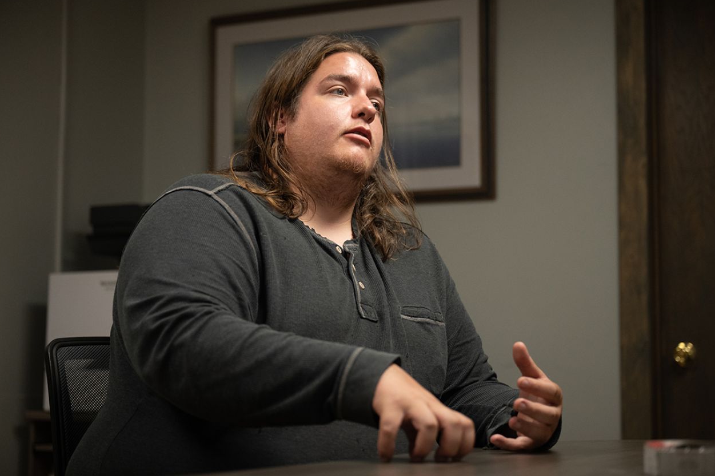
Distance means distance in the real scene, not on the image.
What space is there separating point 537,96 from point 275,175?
1835 millimetres

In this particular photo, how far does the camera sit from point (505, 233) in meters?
3.21

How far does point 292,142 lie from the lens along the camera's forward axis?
5.72 feet

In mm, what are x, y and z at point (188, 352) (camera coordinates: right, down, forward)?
(-220, 150, 1067)

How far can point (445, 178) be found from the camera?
3287 millimetres

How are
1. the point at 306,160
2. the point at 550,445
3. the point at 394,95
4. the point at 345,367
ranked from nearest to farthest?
the point at 345,367
the point at 550,445
the point at 306,160
the point at 394,95

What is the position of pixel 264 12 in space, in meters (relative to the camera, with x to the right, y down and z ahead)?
(-0.41, -0.99, 3.58)

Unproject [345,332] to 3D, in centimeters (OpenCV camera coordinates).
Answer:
(-2, 16, 142)

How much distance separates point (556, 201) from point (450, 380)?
5.45 feet

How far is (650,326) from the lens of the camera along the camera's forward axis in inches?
118

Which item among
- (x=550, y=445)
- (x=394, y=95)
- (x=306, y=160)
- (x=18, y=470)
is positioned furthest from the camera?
(x=394, y=95)

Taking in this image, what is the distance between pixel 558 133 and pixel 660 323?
2.67ft

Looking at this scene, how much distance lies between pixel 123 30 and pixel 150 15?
23cm

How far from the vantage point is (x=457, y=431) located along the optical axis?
3.13 ft

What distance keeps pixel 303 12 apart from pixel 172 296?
263 centimetres

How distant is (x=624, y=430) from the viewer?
9.70 feet

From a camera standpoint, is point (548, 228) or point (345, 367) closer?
point (345, 367)

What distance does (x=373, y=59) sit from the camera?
1.91m

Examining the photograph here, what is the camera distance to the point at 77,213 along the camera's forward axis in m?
3.24

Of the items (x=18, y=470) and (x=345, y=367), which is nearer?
(x=345, y=367)

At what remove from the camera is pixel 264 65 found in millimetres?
3582

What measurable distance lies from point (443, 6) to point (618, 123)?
85 cm

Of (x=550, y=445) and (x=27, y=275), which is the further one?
(x=27, y=275)
